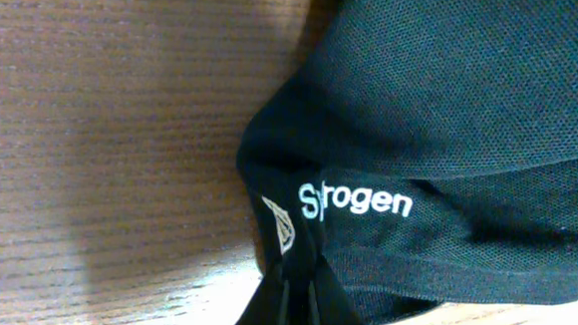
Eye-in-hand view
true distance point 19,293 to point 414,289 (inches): 5.1
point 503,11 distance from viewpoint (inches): 3.4
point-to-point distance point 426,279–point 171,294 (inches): 3.6
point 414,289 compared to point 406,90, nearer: point 406,90
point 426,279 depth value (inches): 4.8
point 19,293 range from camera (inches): 3.8
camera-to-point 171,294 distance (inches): 4.2
